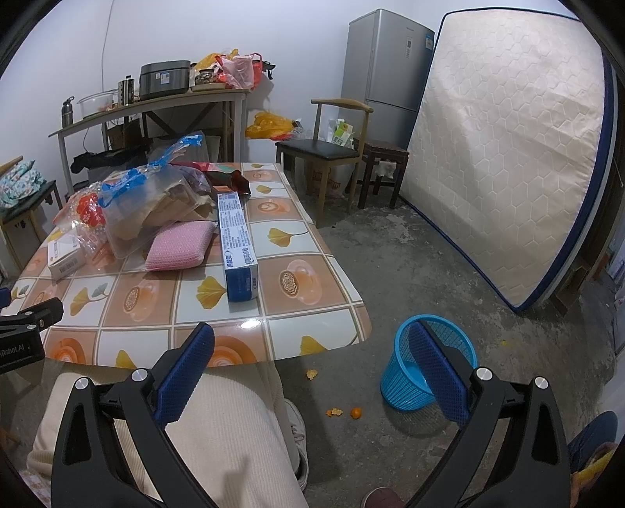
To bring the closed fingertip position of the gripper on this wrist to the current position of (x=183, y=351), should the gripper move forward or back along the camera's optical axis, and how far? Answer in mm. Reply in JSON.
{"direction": "back", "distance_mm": 48}

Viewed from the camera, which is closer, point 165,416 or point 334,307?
point 165,416

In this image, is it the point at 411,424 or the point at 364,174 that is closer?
the point at 411,424

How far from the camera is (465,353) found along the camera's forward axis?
517 millimetres

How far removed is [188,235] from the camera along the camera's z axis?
0.288 m

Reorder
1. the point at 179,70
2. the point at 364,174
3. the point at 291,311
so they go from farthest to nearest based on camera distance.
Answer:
the point at 364,174, the point at 179,70, the point at 291,311

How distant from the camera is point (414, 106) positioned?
5.253ft

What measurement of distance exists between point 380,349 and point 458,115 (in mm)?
1503

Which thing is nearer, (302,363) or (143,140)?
(302,363)

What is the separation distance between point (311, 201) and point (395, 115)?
107.1cm

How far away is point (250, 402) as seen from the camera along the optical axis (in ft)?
0.665

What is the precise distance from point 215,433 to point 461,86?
1.931 metres

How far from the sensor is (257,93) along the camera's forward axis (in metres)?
1.825

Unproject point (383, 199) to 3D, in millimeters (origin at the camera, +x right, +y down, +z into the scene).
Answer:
(561, -459, 1769)

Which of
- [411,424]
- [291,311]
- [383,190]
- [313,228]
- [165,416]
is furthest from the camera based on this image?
[383,190]

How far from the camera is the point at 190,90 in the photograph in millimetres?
868

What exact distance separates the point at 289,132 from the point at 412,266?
151.5cm

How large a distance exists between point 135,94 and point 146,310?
4.223 feet

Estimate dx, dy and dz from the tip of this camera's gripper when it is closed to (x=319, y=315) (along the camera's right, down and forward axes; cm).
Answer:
(0.9, 2.5, 12.5)

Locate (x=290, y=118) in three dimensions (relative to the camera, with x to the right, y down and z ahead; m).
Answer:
(-0.189, -1.351, 2.040)

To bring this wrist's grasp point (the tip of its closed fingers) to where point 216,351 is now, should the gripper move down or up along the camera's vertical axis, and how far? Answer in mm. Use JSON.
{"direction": "down", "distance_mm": 52}

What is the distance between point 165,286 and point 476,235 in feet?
4.803

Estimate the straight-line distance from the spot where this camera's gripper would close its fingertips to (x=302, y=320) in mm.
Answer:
121

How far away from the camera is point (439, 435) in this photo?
490mm

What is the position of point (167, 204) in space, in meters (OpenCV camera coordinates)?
(-0.198, -0.075, 0.286)

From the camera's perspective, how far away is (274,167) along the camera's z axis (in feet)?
2.122

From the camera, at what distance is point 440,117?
1318 millimetres
